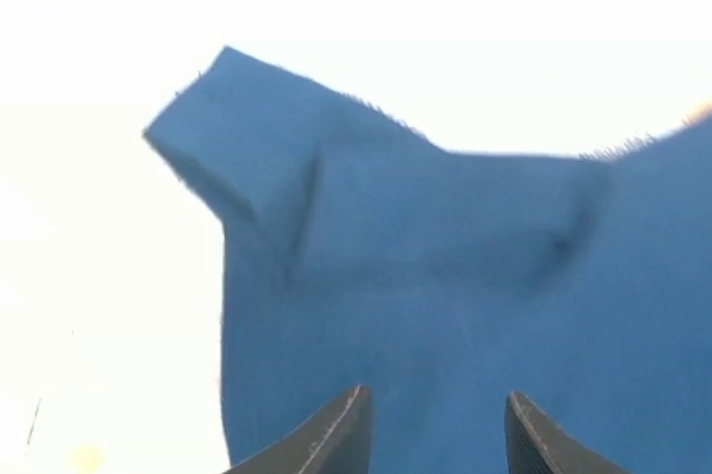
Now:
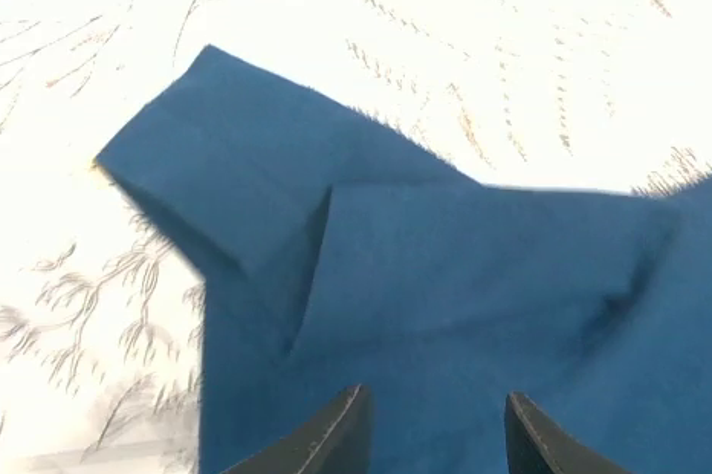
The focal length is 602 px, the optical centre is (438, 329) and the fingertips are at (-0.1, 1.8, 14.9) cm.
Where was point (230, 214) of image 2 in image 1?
[243, 172]
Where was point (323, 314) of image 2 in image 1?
[316, 250]
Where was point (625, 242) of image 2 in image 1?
[567, 195]
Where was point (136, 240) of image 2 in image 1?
[172, 193]
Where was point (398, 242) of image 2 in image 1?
[376, 194]
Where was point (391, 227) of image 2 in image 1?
[371, 182]
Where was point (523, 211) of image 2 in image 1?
[480, 171]
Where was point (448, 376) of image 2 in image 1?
[420, 301]
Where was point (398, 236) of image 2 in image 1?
[376, 189]
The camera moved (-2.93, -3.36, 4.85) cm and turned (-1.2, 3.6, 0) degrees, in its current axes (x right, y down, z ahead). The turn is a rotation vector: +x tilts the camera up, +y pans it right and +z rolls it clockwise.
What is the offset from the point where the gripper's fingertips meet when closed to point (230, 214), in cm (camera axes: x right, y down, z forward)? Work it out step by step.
In image 1: (243, 172)
Lens distortion: small
Without the rotation = (243, 172) rotated by (1.2, -3.6, 0) degrees = (199, 155)
Shift in y = 155 - 214 = -59 px
Pixels from centre = 155 - 329 = -174 px
Depth = (focal length × move down - pixels from centre × move ahead) / shift = (602 × (-3.36) - (-174) × 4.85) / (-59) = (-2022.72 - (-843.9)) / (-59) = -1178.82 / (-59) = 20.0 cm
Right of the camera = (x - centre x) × depth / focal length = (230 - 438) × 20.0 / 602 = -6.9 cm
Down from the camera = (y - centre y) × depth / focal length = (214 - 329) × 20.0 / 602 = -3.8 cm
From the fingertips = (right, down, depth) - fingertips = (-6.9, -3.8, 20.0) - (-0.1, 1.8, 14.9) = (-6.8, -5.6, 5.1) cm
Between the fingers? no
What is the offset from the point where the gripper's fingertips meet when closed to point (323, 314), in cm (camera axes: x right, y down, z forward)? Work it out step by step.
In image 1: (316, 250)
Lens distortion: small
Without the rotation = (316, 250) rotated by (1.2, -3.6, 0) degrees = (276, 236)
Shift in y = 236 - 314 = -78 px
Pixels from centre = 236 - 329 = -93 px
Depth = (focal length × move down - pixels from centre × move ahead) / shift = (602 × (-3.36) - (-93) × 4.85) / (-78) = (-2022.72 - (-451.05)) / (-78) = -1571.67 / (-78) = 20.1 cm
Right of the camera = (x - centre x) × depth / focal length = (323 - 438) × 20.1 / 602 = -3.8 cm
Down from the camera = (y - centre y) × depth / focal length = (314 - 329) × 20.1 / 602 = -0.5 cm
From the fingertips = (right, down, depth) - fingertips = (-3.8, -0.5, 20.1) - (-0.1, 1.8, 14.9) = (-3.7, -2.3, 5.2) cm
Between the fingers? no
